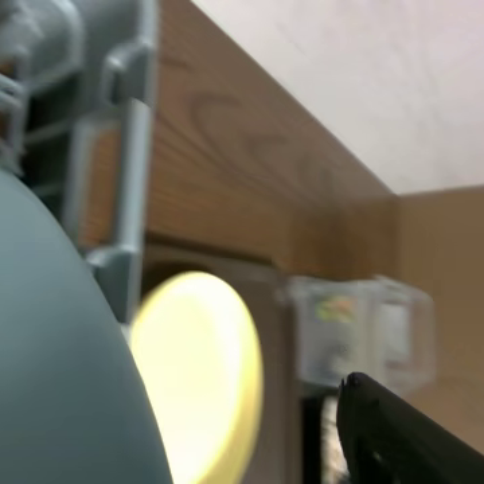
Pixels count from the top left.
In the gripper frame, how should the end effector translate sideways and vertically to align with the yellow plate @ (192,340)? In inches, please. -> 0.1 inches right; 6.4 inches down
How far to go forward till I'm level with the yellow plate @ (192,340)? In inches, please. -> around 8.7 inches
